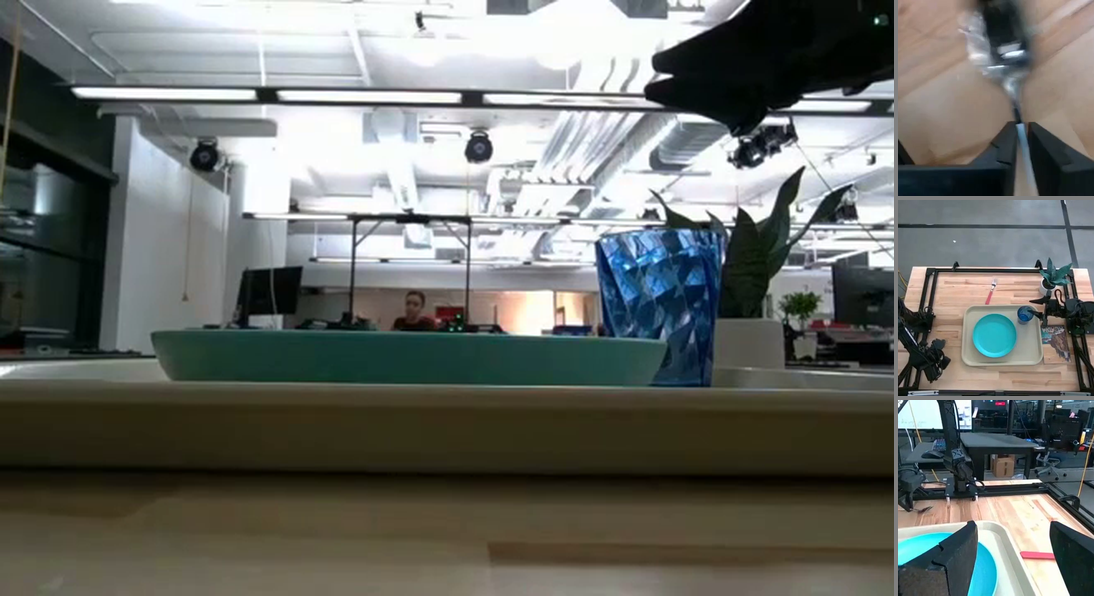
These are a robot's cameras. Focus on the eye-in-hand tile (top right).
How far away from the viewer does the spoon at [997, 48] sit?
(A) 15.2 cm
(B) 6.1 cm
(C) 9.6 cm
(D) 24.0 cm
C
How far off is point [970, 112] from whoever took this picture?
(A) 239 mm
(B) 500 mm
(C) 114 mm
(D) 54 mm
C
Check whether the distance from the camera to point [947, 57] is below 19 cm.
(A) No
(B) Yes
B
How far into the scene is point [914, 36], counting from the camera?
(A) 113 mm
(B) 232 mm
A
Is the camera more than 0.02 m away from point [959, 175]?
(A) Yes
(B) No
A
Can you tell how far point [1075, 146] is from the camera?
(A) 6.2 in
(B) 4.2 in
B
